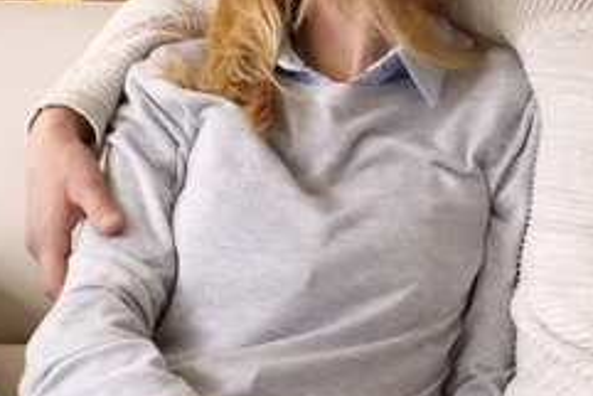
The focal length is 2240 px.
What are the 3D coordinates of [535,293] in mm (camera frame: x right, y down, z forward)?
(206, 83, 1940)

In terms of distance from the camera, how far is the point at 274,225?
6.32 feet

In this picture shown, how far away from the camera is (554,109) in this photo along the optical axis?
1.99 m

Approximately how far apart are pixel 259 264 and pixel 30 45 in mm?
464

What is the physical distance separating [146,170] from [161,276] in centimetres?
10

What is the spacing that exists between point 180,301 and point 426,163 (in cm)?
25

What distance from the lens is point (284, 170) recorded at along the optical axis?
1949 mm

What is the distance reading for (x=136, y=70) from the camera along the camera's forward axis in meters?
2.04

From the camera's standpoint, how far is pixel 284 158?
1989 millimetres

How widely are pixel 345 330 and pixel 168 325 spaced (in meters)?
0.15

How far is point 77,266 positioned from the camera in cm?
191

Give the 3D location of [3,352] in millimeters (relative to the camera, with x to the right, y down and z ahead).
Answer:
(-288, 152, 2238)

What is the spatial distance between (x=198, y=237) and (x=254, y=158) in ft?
0.28

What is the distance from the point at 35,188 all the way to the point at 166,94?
0.46 ft

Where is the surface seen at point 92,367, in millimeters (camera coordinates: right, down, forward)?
(-162, 135, 1805)

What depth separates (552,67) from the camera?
2011 mm

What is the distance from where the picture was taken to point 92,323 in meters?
1.84

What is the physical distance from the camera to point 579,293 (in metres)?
1.90
